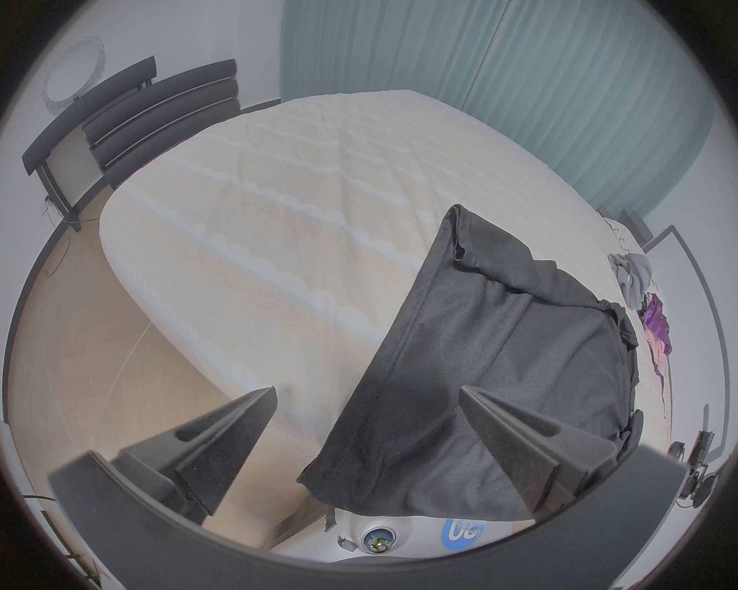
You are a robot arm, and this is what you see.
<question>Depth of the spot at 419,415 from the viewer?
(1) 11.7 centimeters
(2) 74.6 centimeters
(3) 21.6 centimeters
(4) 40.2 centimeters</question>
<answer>1</answer>
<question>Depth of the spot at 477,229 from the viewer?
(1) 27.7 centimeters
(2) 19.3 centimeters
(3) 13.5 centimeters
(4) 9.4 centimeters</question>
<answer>2</answer>
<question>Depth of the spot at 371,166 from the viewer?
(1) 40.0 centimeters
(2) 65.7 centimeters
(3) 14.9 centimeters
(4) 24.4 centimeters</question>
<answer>4</answer>
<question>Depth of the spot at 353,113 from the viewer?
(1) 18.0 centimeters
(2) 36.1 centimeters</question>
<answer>2</answer>
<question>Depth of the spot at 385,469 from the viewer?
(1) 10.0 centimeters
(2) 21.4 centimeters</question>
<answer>1</answer>
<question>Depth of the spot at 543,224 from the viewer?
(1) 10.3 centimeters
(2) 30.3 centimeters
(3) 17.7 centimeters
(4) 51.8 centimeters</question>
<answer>2</answer>
